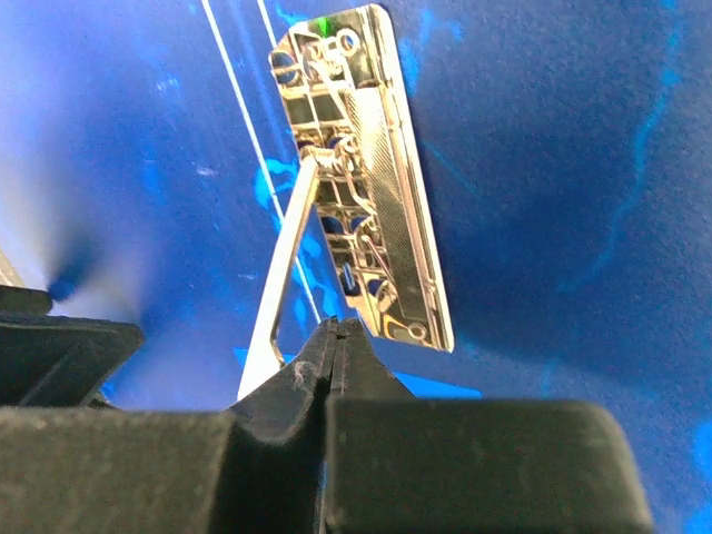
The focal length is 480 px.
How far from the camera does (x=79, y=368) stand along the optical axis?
0.217m

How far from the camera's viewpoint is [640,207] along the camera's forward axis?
0.105 meters

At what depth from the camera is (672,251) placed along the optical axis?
10.7 cm

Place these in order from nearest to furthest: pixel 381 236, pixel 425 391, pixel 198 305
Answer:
pixel 381 236, pixel 425 391, pixel 198 305

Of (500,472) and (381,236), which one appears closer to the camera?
(500,472)

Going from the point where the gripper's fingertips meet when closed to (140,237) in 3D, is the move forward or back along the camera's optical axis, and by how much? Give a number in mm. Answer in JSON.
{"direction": "forward", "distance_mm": 60}

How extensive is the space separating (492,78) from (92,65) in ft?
0.444

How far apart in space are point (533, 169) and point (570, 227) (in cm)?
1.7

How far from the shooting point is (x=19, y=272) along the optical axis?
303mm

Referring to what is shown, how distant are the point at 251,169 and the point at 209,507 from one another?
0.134 metres

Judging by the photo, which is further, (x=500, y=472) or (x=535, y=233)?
(x=535, y=233)

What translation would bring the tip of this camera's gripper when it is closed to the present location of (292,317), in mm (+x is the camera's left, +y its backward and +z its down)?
(19, -40, 1)

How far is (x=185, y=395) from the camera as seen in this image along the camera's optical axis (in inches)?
11.07

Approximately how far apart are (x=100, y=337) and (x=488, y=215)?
0.190 meters

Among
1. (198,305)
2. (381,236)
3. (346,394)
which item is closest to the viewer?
(346,394)

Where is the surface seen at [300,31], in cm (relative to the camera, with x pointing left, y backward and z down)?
(1.4, -12.0, -5.8)

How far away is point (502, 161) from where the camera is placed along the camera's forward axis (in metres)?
0.114

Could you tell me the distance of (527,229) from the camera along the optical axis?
0.121m

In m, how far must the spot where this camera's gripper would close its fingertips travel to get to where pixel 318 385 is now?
0.059

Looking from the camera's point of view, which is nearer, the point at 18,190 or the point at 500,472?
the point at 500,472

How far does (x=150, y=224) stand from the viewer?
20.0cm

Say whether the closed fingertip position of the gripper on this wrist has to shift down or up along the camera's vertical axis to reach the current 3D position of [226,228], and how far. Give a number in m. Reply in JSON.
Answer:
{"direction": "up", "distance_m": 0.033}

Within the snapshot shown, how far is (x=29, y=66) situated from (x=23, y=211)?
0.099m

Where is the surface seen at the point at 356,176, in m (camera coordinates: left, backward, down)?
(0.000, -0.135, -0.025)

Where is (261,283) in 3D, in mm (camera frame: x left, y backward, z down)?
(36, -185, 6)

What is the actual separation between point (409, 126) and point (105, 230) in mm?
164

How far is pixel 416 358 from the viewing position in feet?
0.547
